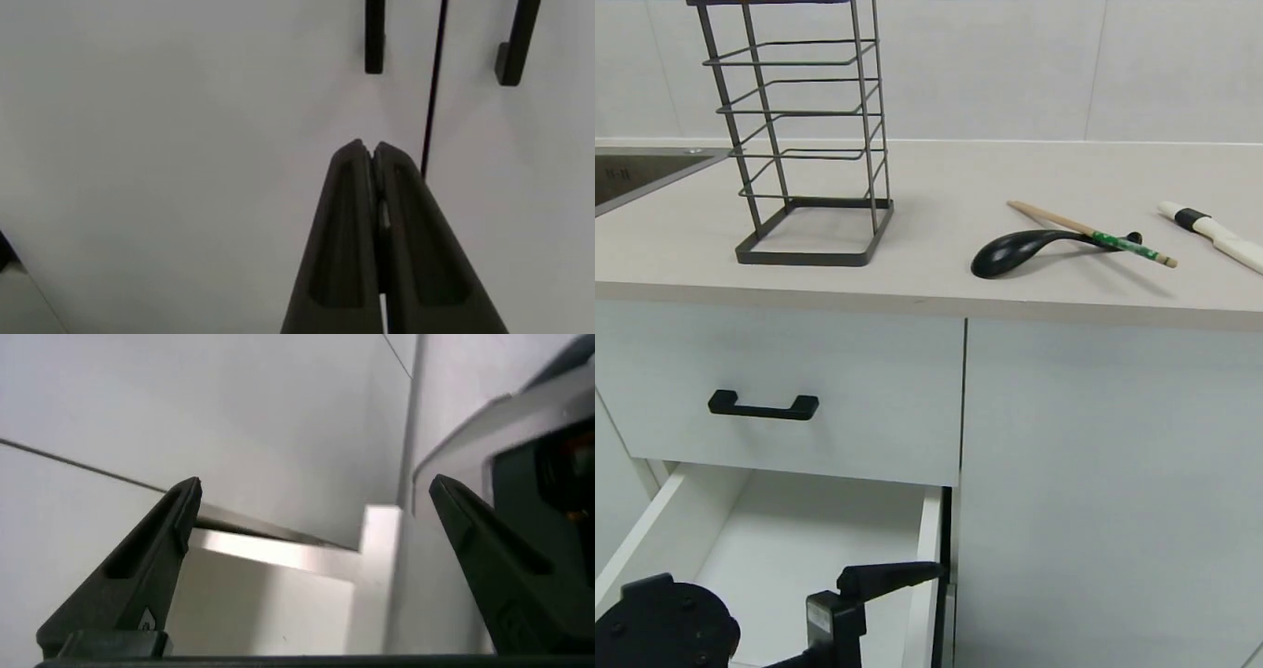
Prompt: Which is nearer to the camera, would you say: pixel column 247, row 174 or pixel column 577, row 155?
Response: pixel column 577, row 155

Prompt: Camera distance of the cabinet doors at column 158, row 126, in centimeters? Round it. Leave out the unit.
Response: 37

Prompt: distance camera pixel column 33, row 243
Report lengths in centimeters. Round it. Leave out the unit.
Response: 48

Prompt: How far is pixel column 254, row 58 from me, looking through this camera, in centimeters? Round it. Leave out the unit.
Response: 32

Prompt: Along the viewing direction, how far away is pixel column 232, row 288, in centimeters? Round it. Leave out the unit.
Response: 48

